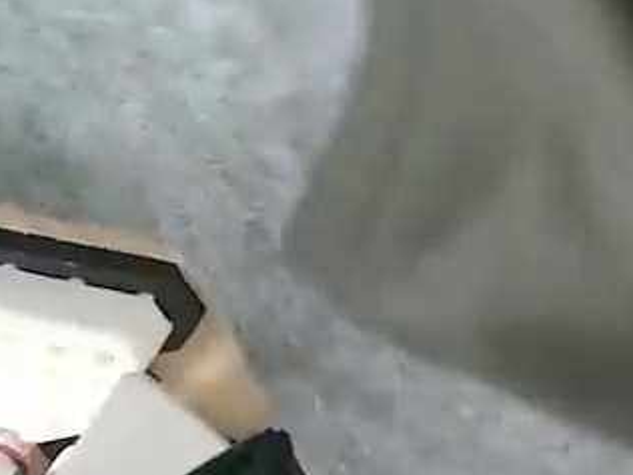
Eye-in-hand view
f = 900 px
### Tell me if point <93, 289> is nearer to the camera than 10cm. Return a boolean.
False

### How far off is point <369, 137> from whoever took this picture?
15.7cm

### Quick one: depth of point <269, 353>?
19.3cm

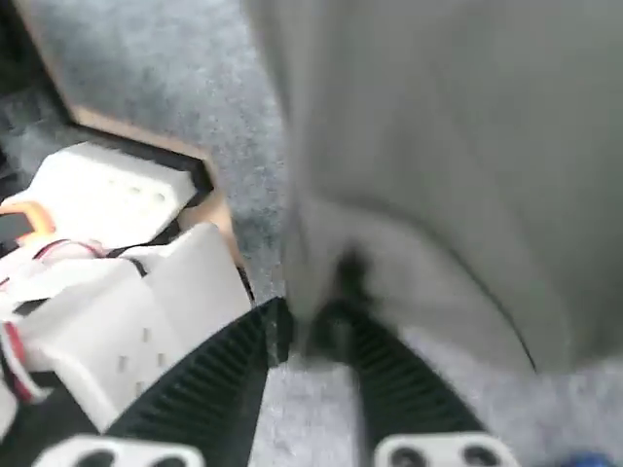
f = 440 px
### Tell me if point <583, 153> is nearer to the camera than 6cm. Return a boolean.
False

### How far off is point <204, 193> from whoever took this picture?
18.6cm

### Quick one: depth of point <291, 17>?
14.5cm

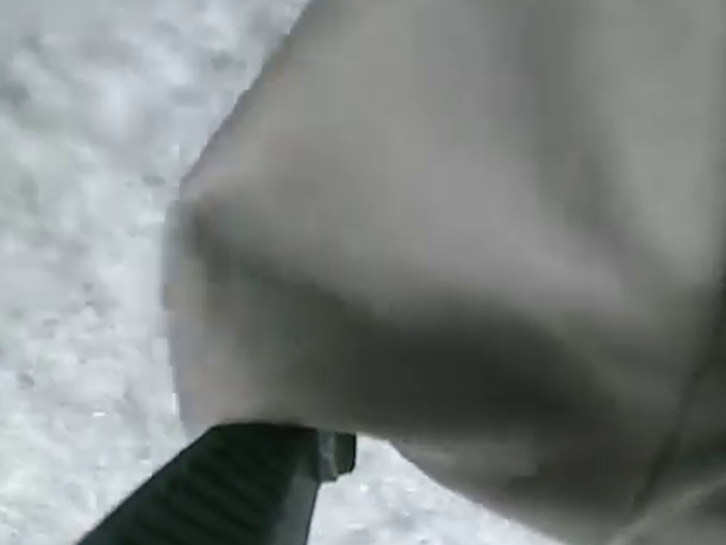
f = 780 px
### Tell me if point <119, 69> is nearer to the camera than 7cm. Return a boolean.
False

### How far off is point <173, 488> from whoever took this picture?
9.8cm

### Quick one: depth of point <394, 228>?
10.5cm

